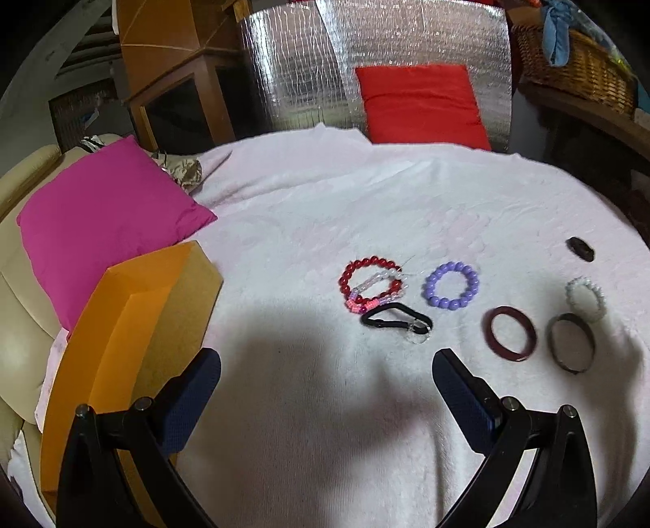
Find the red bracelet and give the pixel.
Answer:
(367,267)

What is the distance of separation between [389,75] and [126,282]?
0.920 m

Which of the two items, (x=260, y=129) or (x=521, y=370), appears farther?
(x=260, y=129)

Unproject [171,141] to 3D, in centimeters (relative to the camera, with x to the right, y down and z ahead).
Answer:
(-58.9, -53.3, 72.2)

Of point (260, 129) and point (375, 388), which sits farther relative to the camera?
point (260, 129)

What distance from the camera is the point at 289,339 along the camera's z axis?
213 millimetres

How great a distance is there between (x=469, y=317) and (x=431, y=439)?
10.9cm

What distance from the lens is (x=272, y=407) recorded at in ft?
0.558

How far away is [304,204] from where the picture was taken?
0.398 metres

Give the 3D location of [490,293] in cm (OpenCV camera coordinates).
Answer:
(15.9, 1.4, 20.0)

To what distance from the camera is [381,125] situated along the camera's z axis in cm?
63.3

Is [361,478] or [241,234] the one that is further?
[241,234]

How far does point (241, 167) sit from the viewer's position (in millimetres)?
508

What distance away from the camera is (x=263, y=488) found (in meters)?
0.124

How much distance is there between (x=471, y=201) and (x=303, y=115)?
2.593 feet

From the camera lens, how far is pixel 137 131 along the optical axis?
26.03 inches

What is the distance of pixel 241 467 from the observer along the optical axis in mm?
136

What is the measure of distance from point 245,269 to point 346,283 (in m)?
0.128
